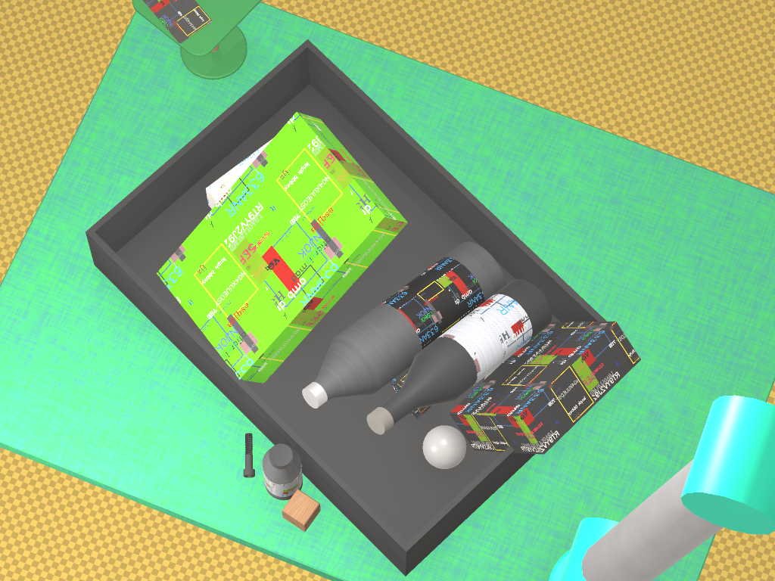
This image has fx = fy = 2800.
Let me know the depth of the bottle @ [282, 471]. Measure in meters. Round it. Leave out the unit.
3.6
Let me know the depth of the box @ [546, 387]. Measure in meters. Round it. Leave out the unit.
3.5
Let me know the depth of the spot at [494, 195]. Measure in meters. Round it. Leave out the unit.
3.8
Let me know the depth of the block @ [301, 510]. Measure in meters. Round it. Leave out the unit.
3.6
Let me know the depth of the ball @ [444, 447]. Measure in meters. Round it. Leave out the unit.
3.6
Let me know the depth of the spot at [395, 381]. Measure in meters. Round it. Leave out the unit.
3.6
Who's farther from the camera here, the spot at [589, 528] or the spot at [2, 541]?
spot at [2, 541]
